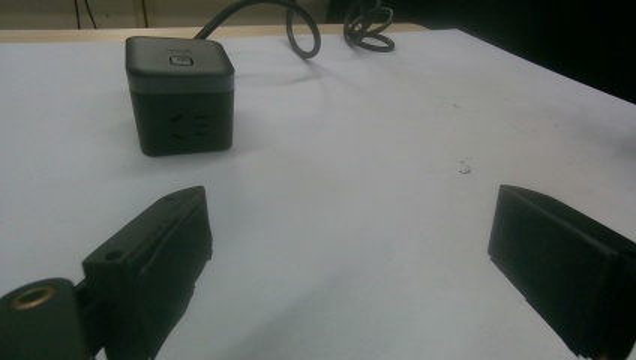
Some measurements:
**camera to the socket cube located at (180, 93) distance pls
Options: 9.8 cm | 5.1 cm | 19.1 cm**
19.1 cm

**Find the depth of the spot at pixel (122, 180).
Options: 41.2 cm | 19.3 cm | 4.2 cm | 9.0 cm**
19.3 cm

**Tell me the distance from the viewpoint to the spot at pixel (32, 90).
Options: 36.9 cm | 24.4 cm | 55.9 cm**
24.4 cm

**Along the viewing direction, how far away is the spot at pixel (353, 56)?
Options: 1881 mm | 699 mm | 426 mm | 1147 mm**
426 mm

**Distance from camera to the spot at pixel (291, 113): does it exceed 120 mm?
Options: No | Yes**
Yes

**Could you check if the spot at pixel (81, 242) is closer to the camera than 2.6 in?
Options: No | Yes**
No

